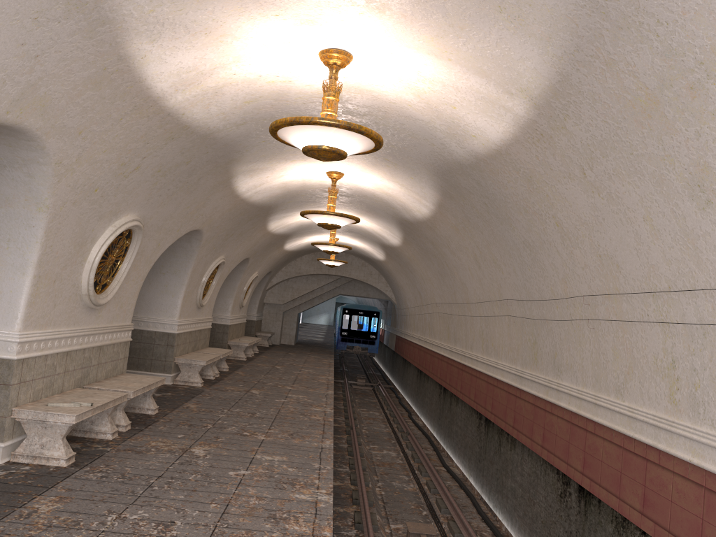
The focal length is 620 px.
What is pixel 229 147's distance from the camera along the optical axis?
7.81 meters

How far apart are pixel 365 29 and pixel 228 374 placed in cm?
1075

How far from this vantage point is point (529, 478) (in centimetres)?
797

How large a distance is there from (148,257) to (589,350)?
6.13 meters

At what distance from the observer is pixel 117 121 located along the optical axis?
5517mm

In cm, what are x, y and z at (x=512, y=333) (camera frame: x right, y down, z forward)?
(221, 93, 887)

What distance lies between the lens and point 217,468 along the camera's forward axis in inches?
253

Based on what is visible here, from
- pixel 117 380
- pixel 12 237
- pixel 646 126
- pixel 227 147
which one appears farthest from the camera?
pixel 117 380

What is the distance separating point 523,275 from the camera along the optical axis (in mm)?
7866

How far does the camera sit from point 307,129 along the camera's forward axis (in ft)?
16.7

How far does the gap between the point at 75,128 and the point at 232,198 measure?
17.2 feet

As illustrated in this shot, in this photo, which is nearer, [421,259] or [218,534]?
[218,534]

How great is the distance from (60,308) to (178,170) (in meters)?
2.12

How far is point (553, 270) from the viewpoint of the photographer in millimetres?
6799

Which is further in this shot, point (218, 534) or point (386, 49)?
point (386, 49)

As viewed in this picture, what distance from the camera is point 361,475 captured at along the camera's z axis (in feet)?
32.2

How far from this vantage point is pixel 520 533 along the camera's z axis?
809 centimetres

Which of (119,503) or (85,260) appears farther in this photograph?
(85,260)

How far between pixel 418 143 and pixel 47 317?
4.54m

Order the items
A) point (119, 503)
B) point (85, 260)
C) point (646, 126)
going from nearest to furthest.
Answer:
1. point (646, 126)
2. point (119, 503)
3. point (85, 260)

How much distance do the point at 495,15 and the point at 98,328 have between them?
616 cm

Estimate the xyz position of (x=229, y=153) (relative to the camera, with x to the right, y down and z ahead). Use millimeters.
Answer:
(-1667, -1494, 8054)

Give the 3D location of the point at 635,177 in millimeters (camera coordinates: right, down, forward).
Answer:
(1980, -650, 4416)
